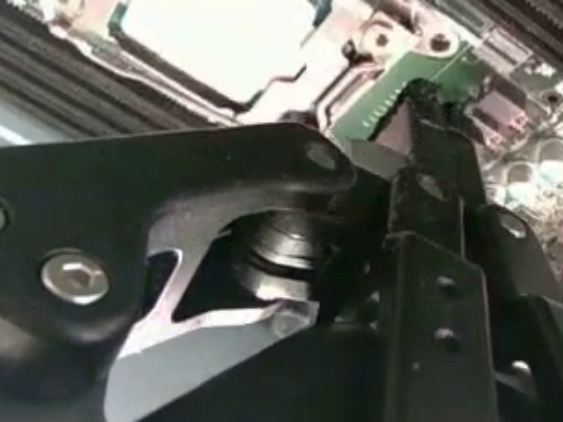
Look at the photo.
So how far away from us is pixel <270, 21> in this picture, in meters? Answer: 0.175 meters from the camera.
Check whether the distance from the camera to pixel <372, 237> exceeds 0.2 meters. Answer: No.
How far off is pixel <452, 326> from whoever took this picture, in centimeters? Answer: The depth is 8.2 centimeters.
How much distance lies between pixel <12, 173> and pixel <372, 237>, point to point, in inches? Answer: Close to 2.1 inches.
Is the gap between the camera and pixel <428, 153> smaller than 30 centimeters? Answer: Yes.
